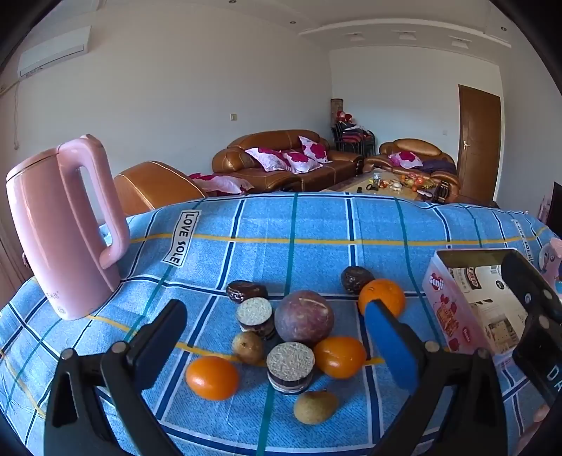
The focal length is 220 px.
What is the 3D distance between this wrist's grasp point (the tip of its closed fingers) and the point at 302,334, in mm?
45

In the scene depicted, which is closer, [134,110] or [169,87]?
[134,110]

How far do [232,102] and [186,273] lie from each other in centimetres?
266.4

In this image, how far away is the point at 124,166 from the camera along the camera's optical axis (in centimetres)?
161.0

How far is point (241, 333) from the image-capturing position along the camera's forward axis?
16.0 cm

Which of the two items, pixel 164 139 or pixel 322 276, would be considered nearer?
pixel 322 276

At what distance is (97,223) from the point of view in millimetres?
223

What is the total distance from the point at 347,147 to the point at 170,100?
9.563 feet

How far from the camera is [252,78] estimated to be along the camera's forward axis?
2.282 meters

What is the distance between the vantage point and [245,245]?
0.277 meters

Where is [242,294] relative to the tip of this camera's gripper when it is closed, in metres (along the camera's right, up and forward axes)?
(-0.030, -0.017, 0.068)

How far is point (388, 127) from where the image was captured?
321.4cm

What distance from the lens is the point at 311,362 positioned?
0.419 ft

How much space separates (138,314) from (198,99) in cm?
248.4

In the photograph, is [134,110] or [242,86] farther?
[242,86]

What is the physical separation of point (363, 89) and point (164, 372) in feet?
15.233

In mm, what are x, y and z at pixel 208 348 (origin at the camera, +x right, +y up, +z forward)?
(-59, -98, 170)

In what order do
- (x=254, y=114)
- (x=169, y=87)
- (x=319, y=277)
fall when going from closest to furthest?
1. (x=319, y=277)
2. (x=169, y=87)
3. (x=254, y=114)

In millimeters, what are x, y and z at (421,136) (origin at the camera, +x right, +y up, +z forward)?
(2647, 1872, 2869)

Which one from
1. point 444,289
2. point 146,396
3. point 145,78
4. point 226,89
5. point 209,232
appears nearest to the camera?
point 146,396

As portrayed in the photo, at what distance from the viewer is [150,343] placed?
0.214 feet

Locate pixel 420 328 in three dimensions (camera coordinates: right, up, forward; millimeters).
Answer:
(144, -88, 163)

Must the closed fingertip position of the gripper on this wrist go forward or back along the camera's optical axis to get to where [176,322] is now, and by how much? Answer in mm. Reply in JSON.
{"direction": "back", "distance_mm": 42}

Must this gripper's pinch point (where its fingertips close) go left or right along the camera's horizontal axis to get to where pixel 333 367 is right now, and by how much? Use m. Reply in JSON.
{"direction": "right", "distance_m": 0.042}

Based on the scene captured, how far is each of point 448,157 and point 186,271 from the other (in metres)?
3.925

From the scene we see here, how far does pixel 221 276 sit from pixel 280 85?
3.372 metres

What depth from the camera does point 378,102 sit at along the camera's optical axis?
309.4 centimetres
